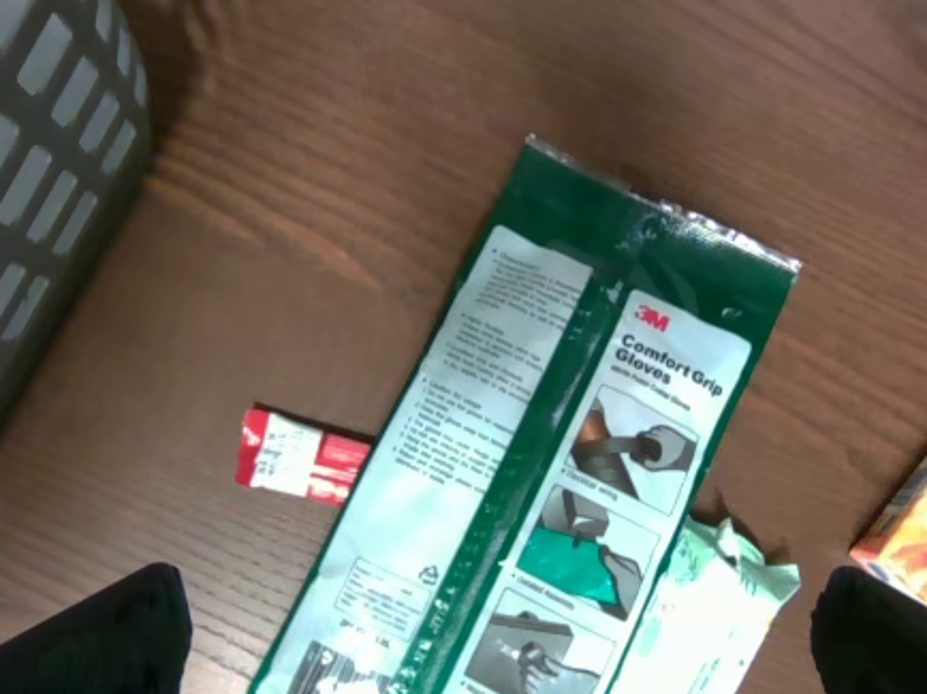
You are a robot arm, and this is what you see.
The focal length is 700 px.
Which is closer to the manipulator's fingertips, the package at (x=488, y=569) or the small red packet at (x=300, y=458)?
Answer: package
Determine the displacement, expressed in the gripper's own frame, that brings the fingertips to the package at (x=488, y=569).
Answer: left: 3 mm / down: 132 mm / forward: 149 mm
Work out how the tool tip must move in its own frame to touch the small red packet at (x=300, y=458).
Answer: left: 87 mm / down: 103 mm / forward: 187 mm
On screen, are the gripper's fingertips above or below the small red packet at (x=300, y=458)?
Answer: below
